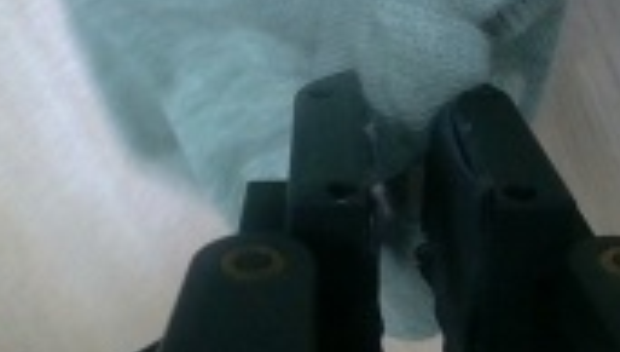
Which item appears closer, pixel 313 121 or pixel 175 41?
pixel 313 121

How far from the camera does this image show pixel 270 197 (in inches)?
3.52

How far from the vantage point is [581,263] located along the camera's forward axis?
0.240ft

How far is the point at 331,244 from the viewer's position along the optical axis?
0.259ft

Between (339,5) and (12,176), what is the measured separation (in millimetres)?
85

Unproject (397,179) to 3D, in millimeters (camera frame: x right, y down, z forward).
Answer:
(11, 0, 103)

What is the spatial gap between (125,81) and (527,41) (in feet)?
0.20

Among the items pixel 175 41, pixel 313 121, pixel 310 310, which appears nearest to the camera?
pixel 310 310

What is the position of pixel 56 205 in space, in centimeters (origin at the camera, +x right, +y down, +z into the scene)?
(-4.9, 0.5, 15.3)

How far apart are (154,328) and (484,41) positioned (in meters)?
0.10

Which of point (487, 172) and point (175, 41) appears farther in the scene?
point (175, 41)

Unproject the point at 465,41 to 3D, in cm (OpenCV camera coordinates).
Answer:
(1.9, -1.6, 9.3)

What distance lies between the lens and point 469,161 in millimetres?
85

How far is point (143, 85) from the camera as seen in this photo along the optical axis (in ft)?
0.41

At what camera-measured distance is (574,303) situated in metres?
0.07

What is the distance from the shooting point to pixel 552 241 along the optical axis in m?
0.08

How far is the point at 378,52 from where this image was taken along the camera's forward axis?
9.5cm

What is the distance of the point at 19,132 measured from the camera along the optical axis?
149 mm

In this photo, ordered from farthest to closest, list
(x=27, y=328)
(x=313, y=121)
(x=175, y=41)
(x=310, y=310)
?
(x=27, y=328) > (x=175, y=41) > (x=313, y=121) > (x=310, y=310)

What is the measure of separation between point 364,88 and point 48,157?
0.08 metres
